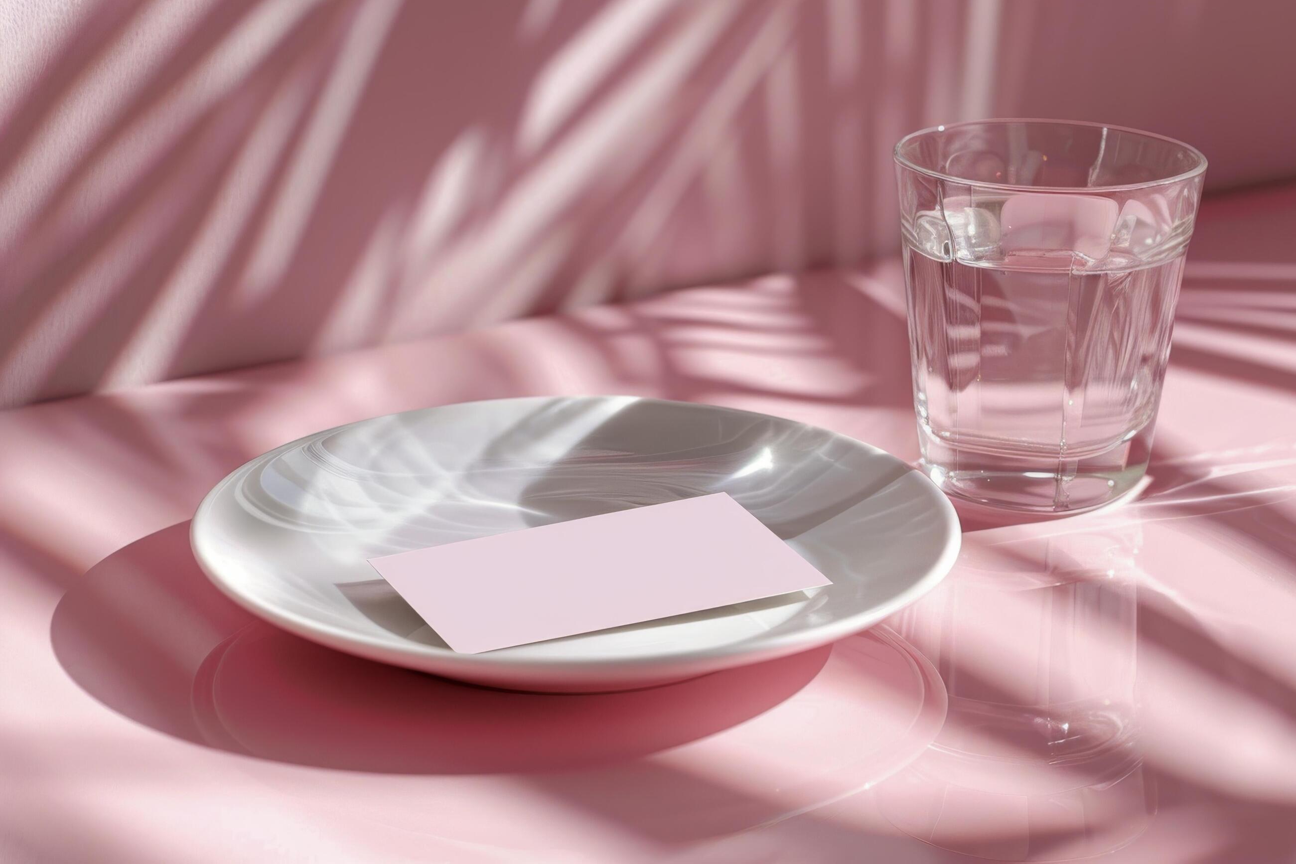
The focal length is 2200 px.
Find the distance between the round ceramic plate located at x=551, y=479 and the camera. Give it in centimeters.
about 53.4 centimeters
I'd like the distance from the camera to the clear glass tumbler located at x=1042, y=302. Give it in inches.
about 20.9 inches
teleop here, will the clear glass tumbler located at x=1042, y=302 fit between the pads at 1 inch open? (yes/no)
no
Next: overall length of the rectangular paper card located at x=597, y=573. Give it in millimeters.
about 85 millimeters
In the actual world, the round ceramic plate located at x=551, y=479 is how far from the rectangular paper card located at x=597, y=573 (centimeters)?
about 5.9 centimeters
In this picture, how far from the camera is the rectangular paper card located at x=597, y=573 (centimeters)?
about 48.0 centimeters
